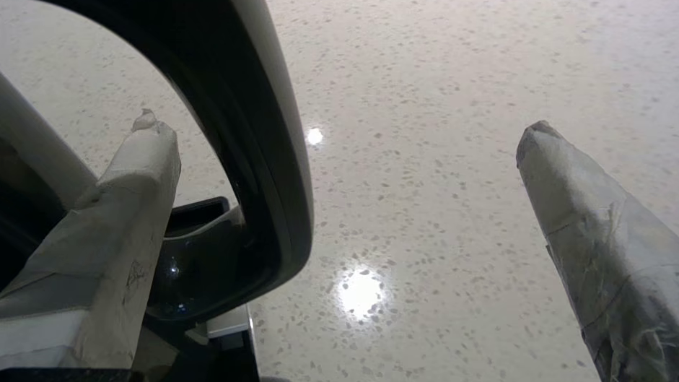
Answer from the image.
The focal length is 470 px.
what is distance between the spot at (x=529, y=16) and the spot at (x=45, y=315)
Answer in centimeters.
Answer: Looks like 37.8 centimeters.
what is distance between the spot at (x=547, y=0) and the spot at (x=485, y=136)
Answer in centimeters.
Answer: Looks like 14.8 centimeters.
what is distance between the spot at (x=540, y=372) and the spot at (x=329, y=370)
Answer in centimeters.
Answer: Looks like 10.1 centimeters.
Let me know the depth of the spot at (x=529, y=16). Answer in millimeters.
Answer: 356 millimeters from the camera.
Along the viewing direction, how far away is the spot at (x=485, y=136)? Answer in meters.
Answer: 0.301 meters.
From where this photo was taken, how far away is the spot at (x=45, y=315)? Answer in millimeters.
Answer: The depth is 64 millimeters.
